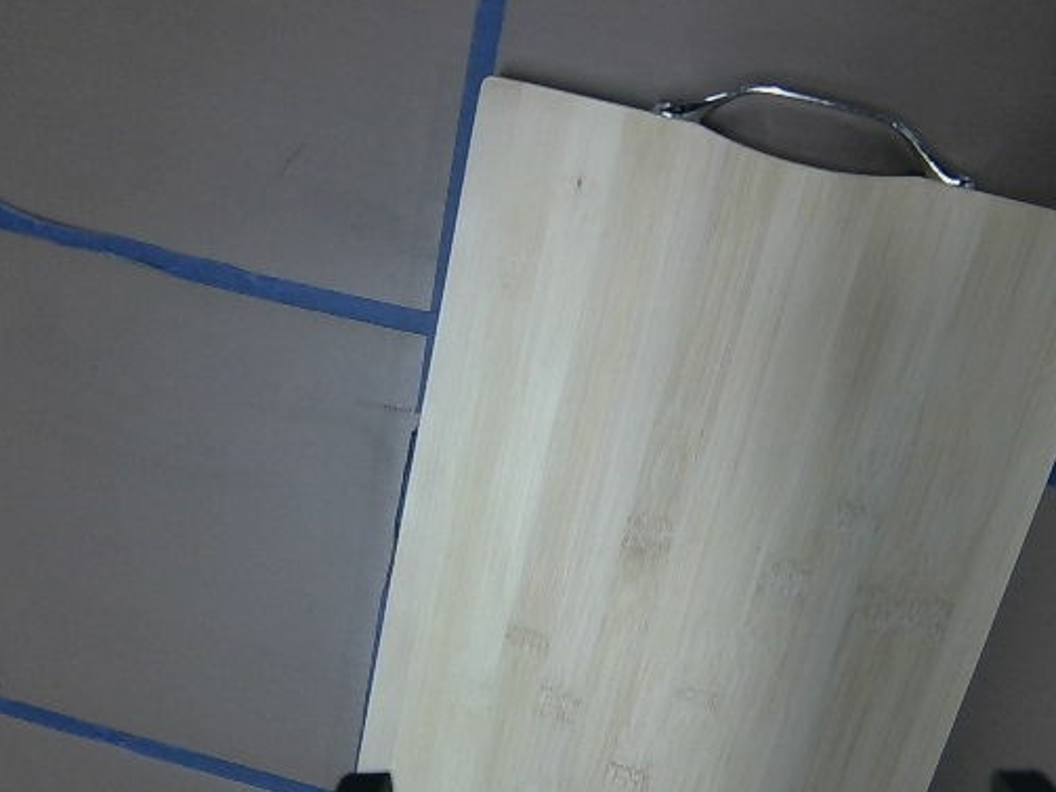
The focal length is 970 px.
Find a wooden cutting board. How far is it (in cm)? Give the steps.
Pixel: (750, 511)
Edges: (415, 456), (1001, 598)
Size in the image = √((1001 − 415)² + (598 − 456)²) = 603 px
Actual size ≈ 24.1 cm
Distance = focal length × actual size / size in the image = 970 × 24.1 / 603 = 38.8 cm
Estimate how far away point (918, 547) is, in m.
0.382
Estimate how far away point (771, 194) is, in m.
0.355
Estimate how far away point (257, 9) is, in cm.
37.1
